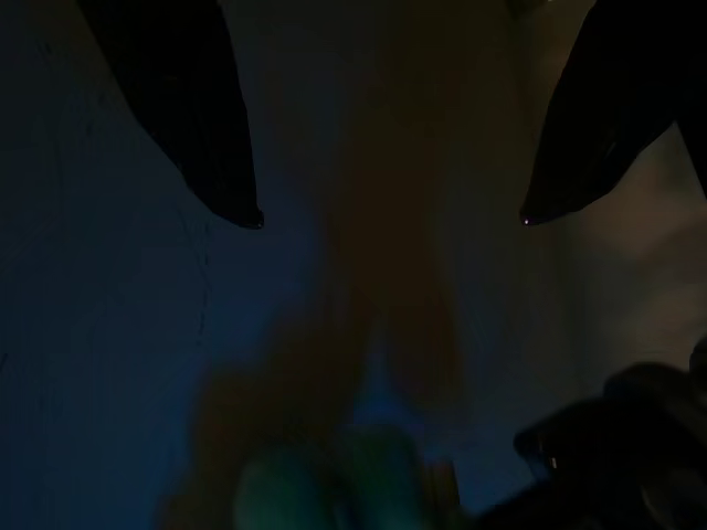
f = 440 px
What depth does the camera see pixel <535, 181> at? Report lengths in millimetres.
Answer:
roughly 103 millimetres
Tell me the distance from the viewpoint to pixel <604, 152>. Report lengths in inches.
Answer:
roughly 3.3 inches
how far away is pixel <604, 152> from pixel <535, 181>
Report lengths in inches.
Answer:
roughly 0.8 inches
